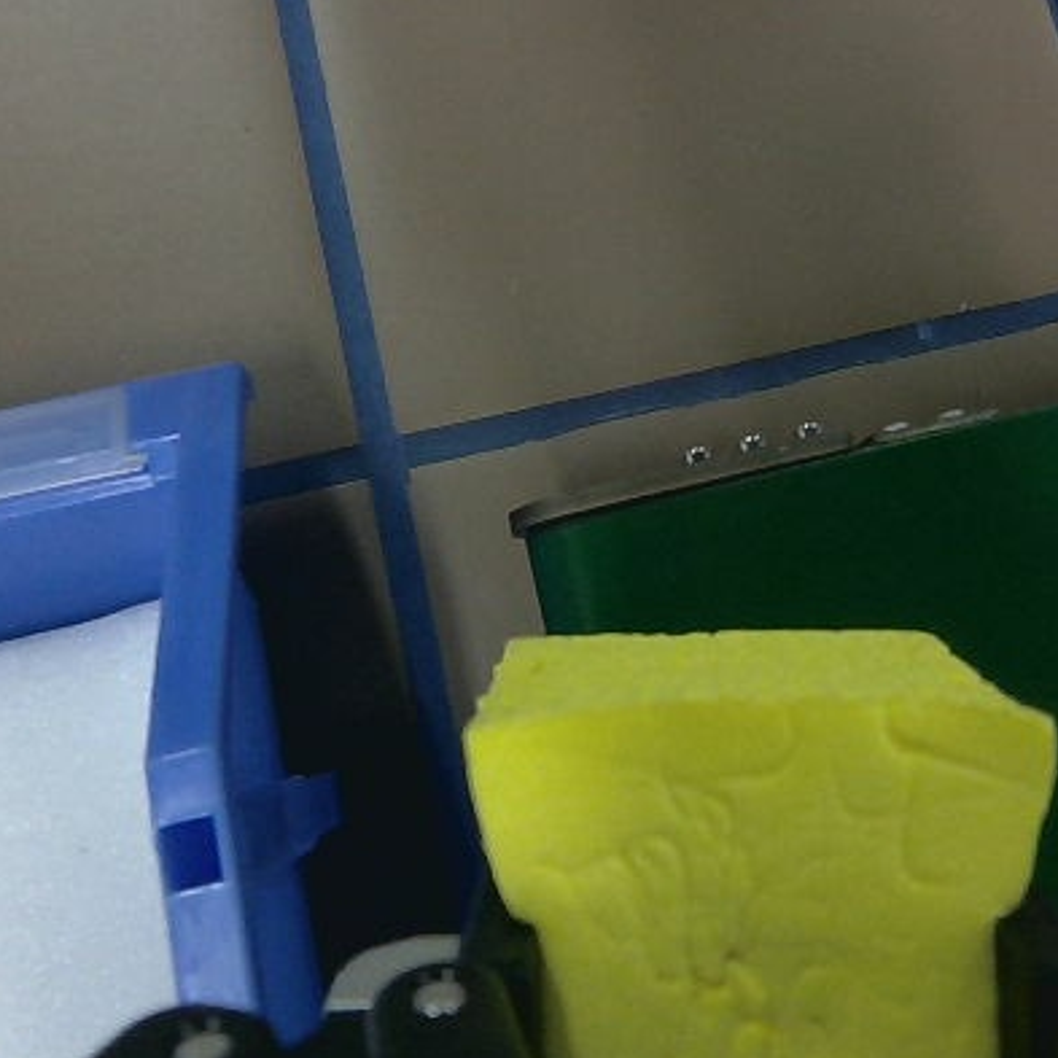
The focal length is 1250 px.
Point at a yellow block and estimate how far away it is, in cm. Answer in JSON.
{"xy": [760, 841], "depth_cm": 12.9}
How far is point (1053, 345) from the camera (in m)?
0.378
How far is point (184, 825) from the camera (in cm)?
19.6
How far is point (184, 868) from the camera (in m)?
0.195
